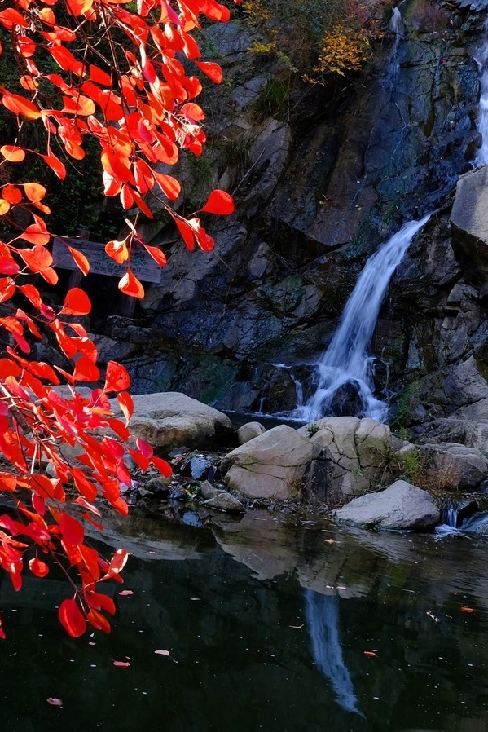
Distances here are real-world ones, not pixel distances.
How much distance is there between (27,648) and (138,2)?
330 centimetres

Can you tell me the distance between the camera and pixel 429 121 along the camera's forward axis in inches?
552

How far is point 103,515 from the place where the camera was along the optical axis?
7.56m

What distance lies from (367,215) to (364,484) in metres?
5.60

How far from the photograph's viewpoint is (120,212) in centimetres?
1348

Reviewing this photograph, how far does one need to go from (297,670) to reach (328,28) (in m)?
10.7

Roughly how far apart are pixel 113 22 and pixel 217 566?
4.81 m

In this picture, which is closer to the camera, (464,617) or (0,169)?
(464,617)

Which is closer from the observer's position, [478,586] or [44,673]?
[44,673]

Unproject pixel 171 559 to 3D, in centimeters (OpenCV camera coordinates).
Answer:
(-45, 119, 646)

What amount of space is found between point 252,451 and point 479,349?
13.8ft

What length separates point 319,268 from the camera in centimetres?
1344

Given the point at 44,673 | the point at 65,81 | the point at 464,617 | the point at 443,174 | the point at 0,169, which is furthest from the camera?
the point at 443,174

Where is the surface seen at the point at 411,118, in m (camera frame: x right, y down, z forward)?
(2.42, -3.56, 14.09)

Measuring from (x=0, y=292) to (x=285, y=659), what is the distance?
298 centimetres

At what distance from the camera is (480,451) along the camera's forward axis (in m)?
9.78

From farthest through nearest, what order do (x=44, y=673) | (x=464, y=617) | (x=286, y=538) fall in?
(x=286, y=538)
(x=464, y=617)
(x=44, y=673)

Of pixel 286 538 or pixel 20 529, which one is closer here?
pixel 20 529

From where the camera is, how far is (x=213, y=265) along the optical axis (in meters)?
13.4

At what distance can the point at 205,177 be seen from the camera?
1344 cm

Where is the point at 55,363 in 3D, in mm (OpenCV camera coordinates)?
(-2254, -53, 12195)

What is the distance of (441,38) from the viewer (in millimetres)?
14529

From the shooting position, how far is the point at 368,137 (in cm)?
1414
